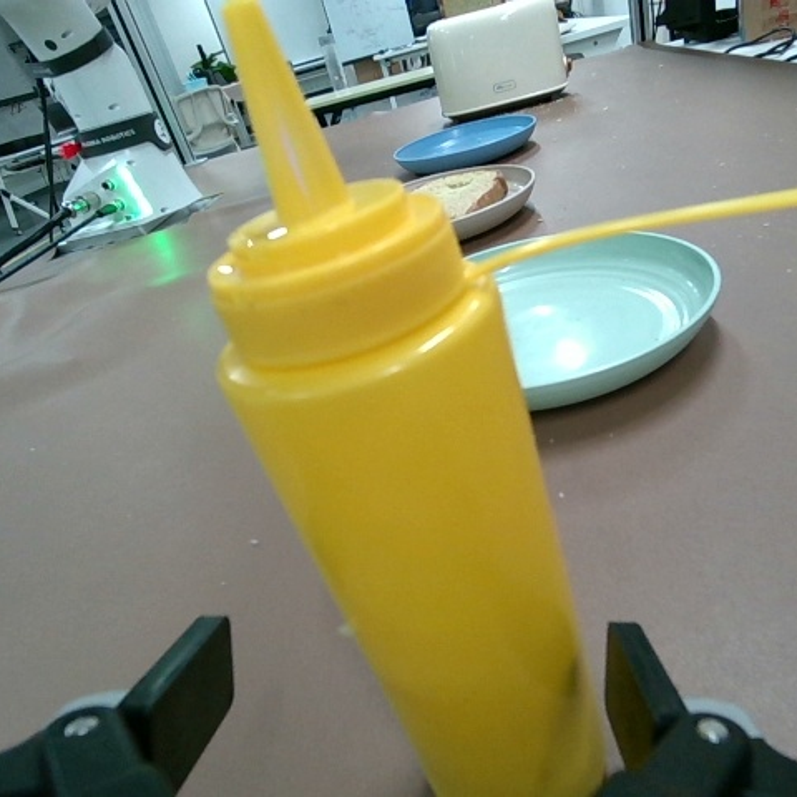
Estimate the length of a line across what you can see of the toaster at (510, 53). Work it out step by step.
Real span ≈ 22.8 cm
Opposite edges: (434, 74), (560, 40)
Span in the image = √((560 - 434)² + (74 - 40)²) = 131 px
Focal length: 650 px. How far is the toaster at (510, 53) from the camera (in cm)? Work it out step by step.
Distance from the camera = focal length · real span / span in the image = 650 · 22.8 / 131 = 113.1 cm
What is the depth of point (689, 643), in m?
0.191
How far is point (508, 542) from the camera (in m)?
0.110
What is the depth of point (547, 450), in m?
0.287
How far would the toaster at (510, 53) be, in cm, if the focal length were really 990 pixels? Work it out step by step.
Distance from the camera = focal length · real span / span in the image = 990 · 22.8 / 131 = 172.3 cm
